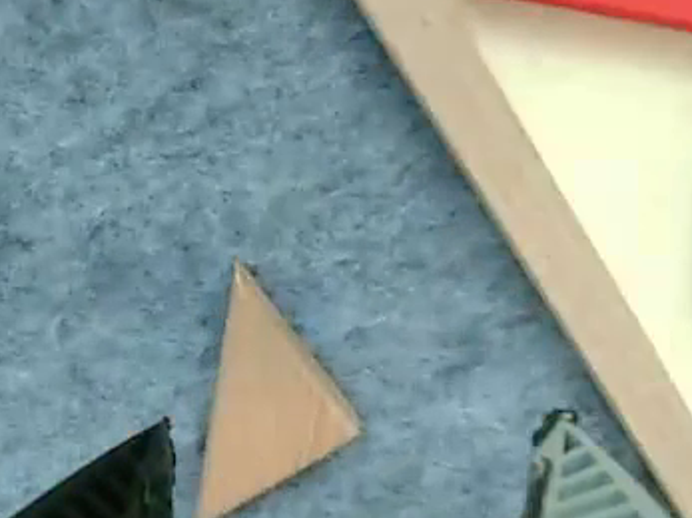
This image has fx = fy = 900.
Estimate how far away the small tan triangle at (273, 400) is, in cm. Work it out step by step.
Actual span: about 2.4 cm
Endpoints: (215, 391), (356, 414)
Apparent span = sqrt((356 - 215)^2 + (414 - 391)^2) = 143 px
Distance from the camera = focal length * actual span / apparent span = 900 * 2.4 / 143 = 15.1 cm
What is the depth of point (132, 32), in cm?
13.7
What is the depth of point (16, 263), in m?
0.151
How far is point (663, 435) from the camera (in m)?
0.148
